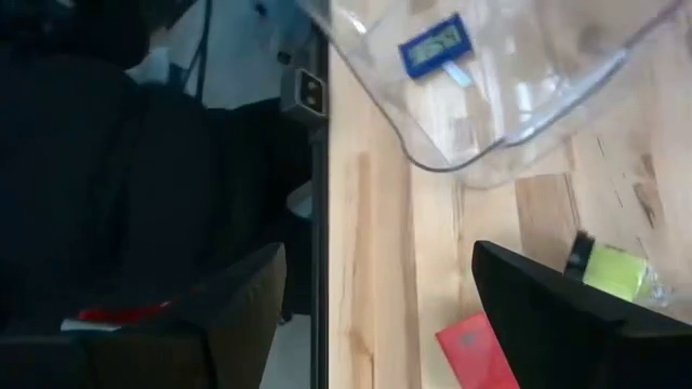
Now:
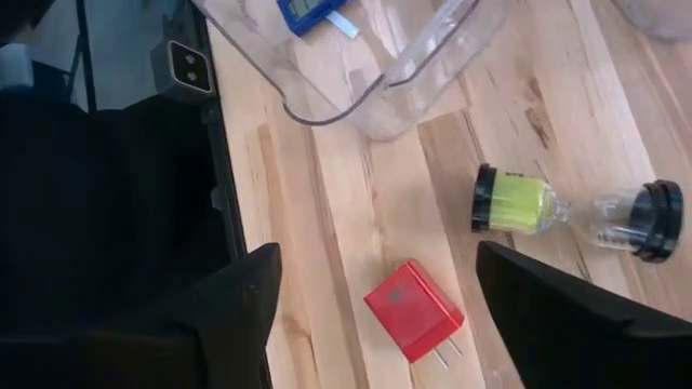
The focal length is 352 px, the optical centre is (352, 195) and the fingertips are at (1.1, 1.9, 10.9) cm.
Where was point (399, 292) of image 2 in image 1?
[471, 336]
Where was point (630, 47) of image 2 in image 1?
out of view
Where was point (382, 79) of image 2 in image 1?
[502, 141]
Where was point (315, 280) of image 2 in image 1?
[388, 304]
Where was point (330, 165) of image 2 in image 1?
[421, 201]
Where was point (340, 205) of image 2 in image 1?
[424, 239]
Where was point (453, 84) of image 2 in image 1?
[560, 147]
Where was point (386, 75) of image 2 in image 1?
[506, 138]
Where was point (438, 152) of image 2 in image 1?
[532, 210]
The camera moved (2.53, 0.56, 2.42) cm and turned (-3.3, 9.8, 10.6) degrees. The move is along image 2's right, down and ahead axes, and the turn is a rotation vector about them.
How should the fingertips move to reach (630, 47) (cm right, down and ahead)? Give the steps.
In image 1: out of view, so can't triangulate
Depth ≈ 21.8 cm
Right of the camera ≈ 17.5 cm
Down from the camera ≈ -9.3 cm
Offset = (right, down, depth) - fingertips = (17.5, -9.3, 21.8) - (1.1, 1.9, 10.9) = (16.4, -11.2, 10.9) cm
Between the fingers? no
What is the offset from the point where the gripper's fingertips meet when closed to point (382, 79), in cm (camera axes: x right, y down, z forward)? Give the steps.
In image 1: (502, 141)
Lens distortion: small
With the camera's turn undone = (502, 141) rotated by (3.3, -9.8, -10.6) degrees = (423, 103)
Parallax in x = 423 - 382 = 41 px
Pixels from centre = 423 - 352 = 71 px
Depth = (focal length * move right - pixels from centre * move ahead) / parallax = (352 * 2.53 - 71 * 2.42) / 41 = (890.56 - 171.82) / 41 = 718.74 / 41 = 17.5 cm
Right of the camera = (x - centre x) * depth / focal length = (382 - 352) * 17.5 / 352 = 1.5 cm
Down from the camera = (y - centre y) * depth / focal length = (79 - 195) * 17.5 / 352 = -5.8 cm
Offset = (right, down, depth) - fingertips = (1.5, -5.8, 17.5) - (1.1, 1.9, 10.9) = (0.4, -7.7, 6.6) cm
Between the fingers? no
